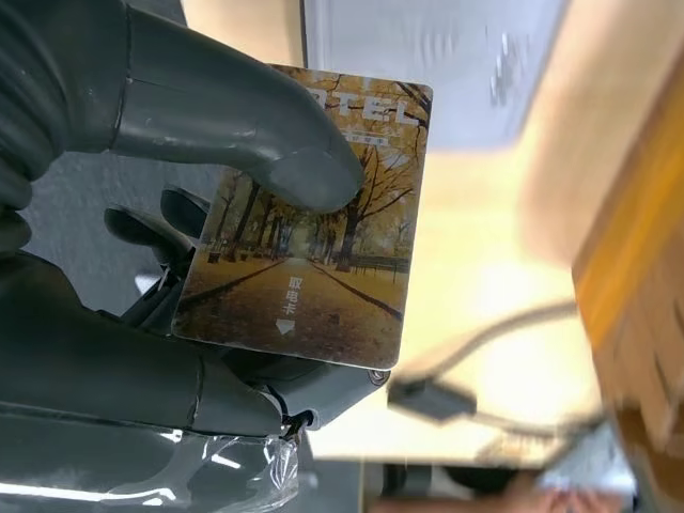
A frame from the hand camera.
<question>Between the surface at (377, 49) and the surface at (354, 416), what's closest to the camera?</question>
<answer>The surface at (377, 49)</answer>
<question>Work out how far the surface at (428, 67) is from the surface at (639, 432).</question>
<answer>20cm</answer>
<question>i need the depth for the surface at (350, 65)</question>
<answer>21cm</answer>
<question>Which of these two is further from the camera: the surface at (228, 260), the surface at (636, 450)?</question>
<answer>The surface at (636, 450)</answer>
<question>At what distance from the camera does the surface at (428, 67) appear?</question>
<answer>21cm</answer>
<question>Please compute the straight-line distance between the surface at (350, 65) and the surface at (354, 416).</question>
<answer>39cm</answer>
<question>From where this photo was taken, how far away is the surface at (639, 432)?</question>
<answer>22cm</answer>
